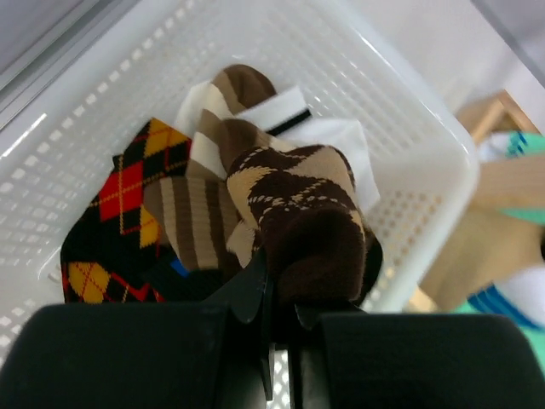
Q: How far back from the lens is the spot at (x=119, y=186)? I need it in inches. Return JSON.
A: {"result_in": 10.3}
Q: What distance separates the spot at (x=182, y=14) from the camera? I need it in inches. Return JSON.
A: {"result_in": 8.9}
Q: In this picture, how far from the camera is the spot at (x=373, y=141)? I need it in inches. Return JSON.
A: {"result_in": 12.3}
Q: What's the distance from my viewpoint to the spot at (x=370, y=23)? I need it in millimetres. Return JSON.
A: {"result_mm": 245}
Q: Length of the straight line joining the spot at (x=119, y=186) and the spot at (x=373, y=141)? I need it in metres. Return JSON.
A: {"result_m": 0.225}
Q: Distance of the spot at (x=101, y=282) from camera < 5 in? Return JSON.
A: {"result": false}
